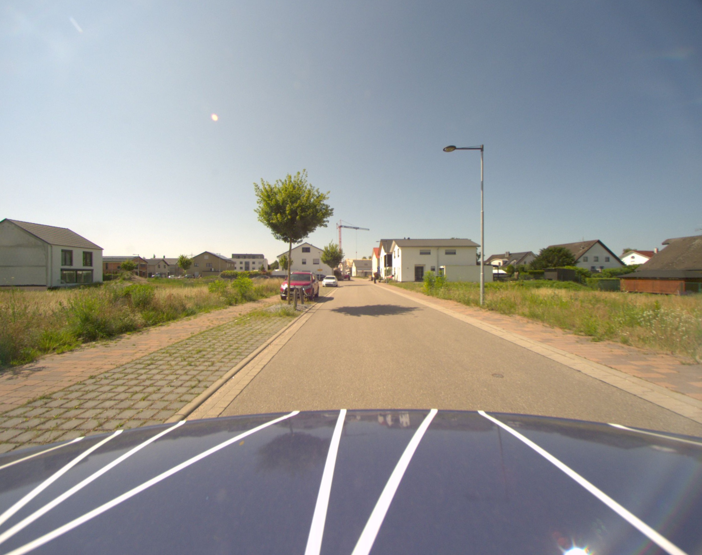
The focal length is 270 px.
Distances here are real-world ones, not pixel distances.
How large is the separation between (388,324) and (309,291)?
6.99 m

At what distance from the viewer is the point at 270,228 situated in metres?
11.2

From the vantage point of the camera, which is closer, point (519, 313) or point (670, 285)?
point (519, 313)

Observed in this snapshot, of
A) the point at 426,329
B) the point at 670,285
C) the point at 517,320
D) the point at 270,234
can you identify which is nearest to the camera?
the point at 426,329

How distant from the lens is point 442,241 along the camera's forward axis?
4477cm

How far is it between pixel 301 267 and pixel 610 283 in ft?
179

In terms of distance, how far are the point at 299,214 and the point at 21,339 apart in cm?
765

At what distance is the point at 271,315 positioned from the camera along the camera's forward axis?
1025 cm

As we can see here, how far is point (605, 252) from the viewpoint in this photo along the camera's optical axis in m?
66.9

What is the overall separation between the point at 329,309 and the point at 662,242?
2872 inches

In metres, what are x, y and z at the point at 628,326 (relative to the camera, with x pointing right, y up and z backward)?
(6.88, -1.20, -6.85)

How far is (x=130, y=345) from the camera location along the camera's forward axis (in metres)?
5.94

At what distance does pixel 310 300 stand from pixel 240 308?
4021 millimetres

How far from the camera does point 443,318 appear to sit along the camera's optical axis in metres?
9.46

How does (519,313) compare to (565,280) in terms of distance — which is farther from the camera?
(565,280)

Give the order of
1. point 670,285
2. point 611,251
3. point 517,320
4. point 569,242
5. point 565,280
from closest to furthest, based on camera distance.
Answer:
point 517,320 < point 670,285 < point 565,280 < point 611,251 < point 569,242

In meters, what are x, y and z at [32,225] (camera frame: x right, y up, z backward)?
(-47.32, 7.77, -38.57)

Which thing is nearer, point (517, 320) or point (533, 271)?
point (517, 320)

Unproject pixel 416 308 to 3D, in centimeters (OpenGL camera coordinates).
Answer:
(295, -140, -1222)

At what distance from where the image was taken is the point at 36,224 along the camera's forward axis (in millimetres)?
39749

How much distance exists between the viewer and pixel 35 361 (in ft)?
15.1

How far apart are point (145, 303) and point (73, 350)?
289 centimetres

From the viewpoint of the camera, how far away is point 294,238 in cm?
1131
